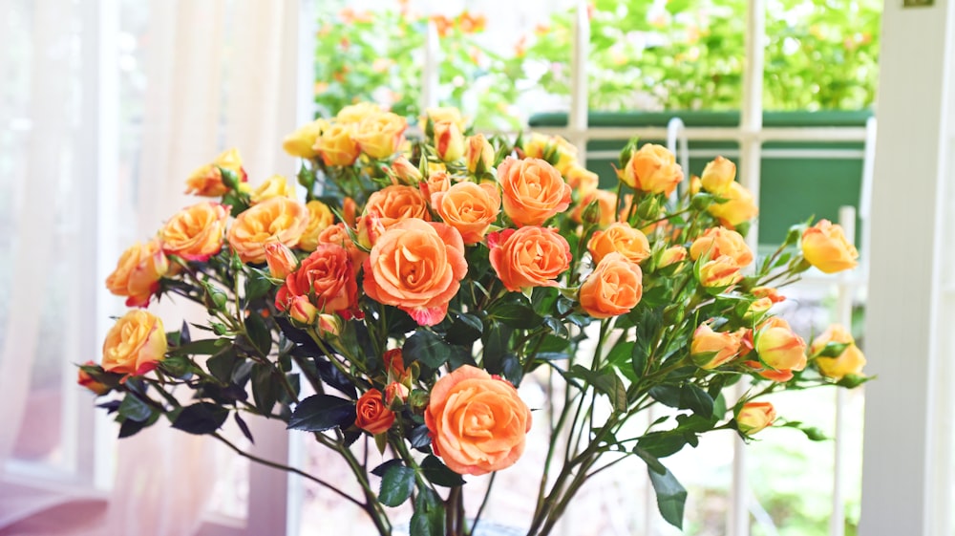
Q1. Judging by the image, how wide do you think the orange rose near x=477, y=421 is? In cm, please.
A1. 6.0 centimetres

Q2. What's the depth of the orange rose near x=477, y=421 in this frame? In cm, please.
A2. 64.9 centimetres

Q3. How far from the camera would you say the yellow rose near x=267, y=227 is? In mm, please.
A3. 763 millimetres

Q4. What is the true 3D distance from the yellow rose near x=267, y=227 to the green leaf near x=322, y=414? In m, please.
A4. 0.124 metres

